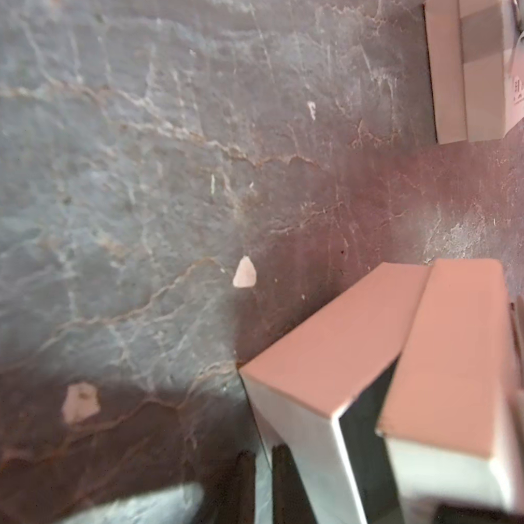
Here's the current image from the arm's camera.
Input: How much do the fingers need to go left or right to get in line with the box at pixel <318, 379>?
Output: 13 millimetres to the right
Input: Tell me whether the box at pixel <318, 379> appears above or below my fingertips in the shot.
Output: above
